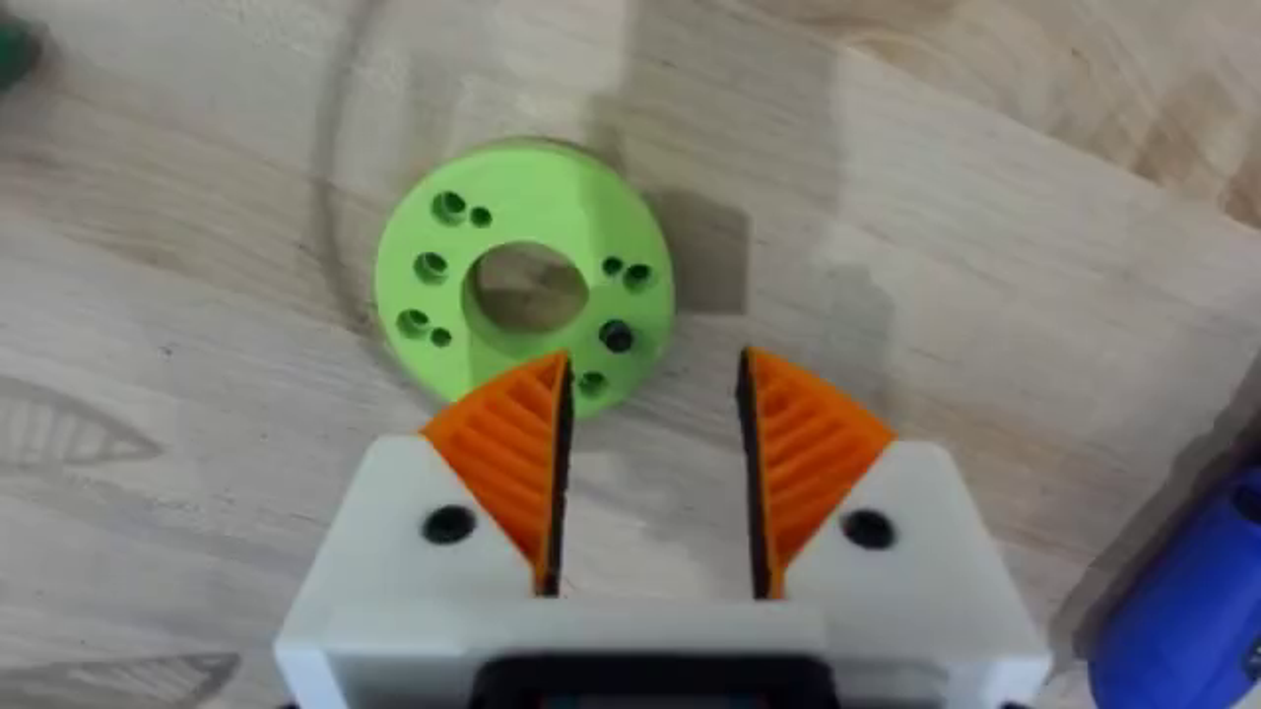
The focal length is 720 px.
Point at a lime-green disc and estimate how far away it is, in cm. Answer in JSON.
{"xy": [527, 190], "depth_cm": 20.0}
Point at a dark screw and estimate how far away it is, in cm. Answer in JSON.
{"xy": [615, 331], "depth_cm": 21.7}
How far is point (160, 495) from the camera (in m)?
0.263
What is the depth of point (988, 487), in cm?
27.4
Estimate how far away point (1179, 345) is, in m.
0.251
